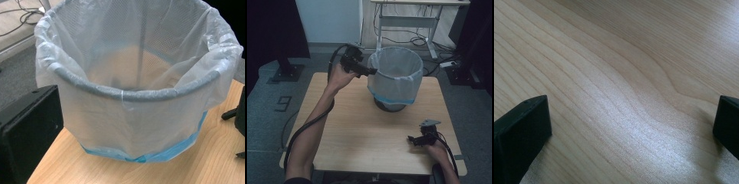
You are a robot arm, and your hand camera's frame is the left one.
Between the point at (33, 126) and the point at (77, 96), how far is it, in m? 0.102 m or so.
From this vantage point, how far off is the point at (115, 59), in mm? 394 mm, roughly.
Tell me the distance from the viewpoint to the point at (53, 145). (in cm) I'd say 40.7 cm.
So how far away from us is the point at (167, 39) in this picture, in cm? It's 32.9 cm away.
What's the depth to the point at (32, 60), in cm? 145.9 cm, roughly.
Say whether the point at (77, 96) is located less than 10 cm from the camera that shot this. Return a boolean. false
